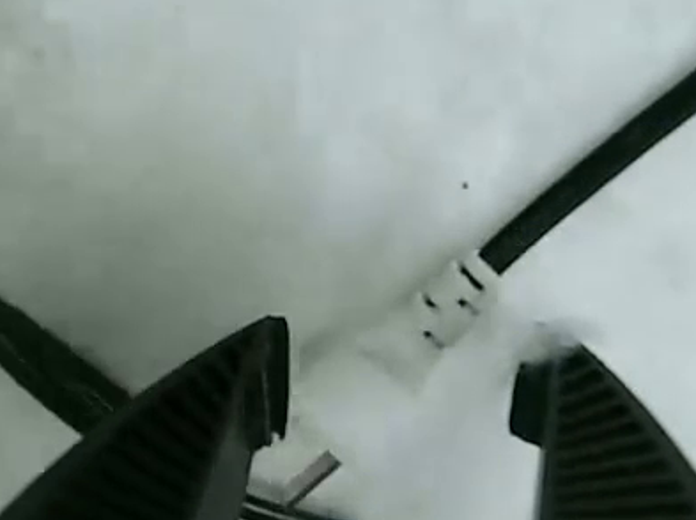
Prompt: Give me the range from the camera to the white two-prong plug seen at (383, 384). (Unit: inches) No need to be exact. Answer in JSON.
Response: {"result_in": 6}

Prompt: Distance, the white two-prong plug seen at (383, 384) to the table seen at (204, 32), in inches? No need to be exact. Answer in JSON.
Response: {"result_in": 3}

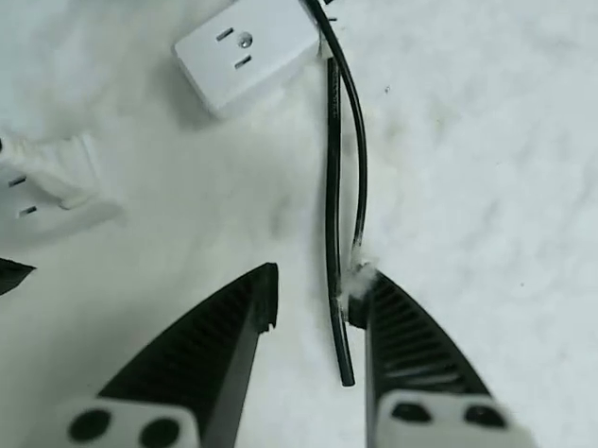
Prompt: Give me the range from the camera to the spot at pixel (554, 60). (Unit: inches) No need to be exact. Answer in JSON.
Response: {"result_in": 7}

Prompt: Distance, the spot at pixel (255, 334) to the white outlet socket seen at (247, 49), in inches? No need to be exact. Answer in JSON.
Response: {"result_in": 4}

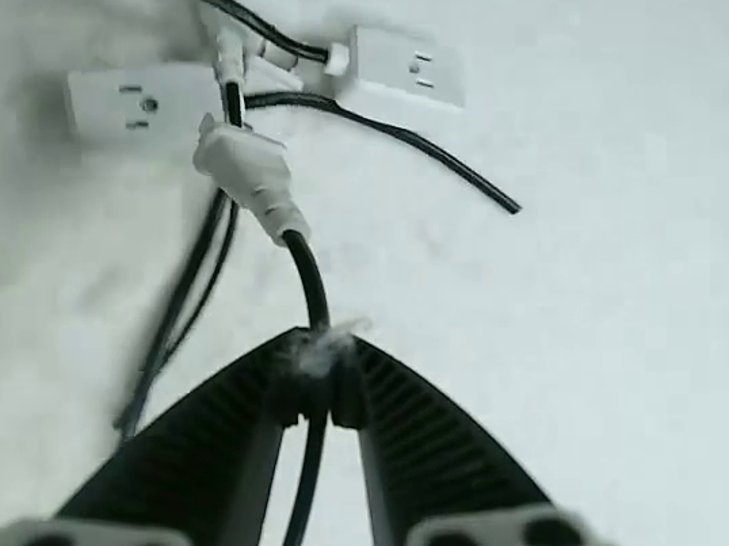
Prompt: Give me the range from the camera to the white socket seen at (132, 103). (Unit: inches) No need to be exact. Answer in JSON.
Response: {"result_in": 8}

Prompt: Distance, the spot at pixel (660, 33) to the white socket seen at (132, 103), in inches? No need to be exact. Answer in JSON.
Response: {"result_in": 10}

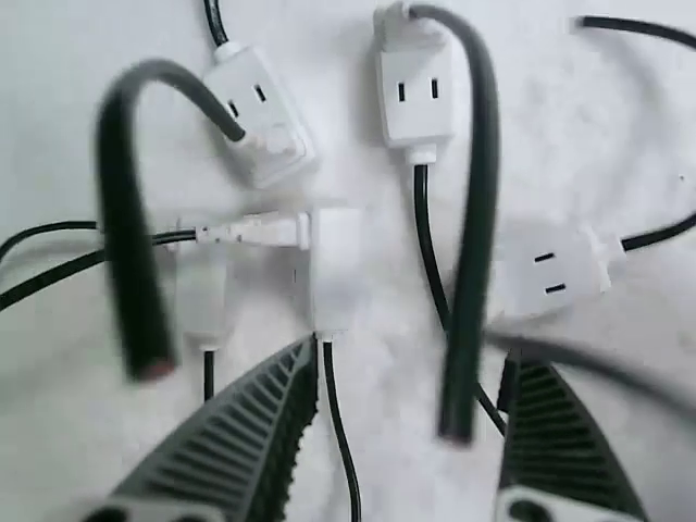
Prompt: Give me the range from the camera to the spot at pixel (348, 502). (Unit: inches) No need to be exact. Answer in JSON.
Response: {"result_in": 9}

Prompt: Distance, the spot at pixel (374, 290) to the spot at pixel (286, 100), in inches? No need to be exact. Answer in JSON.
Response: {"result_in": 3}

